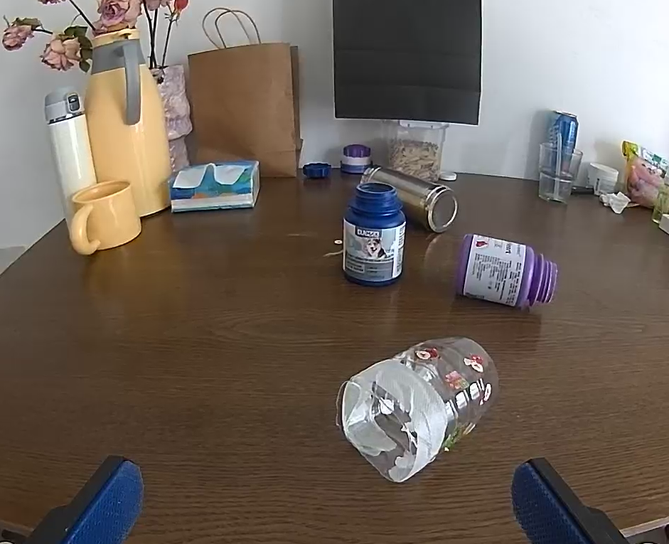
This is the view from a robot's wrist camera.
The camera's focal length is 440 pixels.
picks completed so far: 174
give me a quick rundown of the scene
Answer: A dark brown wooden table against a white wall, with several containers in the middle, some upright and some on their sides. A yellow pitcher, a mug, flowers and a paper bag are toward the back left, and a dark screen is at the back. On the right there's a blue can with a clear glass and some colorful packaging.
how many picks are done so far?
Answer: 174 picks are done so far.
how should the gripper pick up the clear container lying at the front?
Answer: Grip it gently around the sides, since it's lying down and could roll or get crushed.
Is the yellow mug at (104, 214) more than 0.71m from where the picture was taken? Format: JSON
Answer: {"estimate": false}
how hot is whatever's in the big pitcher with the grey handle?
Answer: Can't tell from a photo.
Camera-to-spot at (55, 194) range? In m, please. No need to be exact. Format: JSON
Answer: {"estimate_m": 0.90}
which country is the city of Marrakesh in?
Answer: Morocco
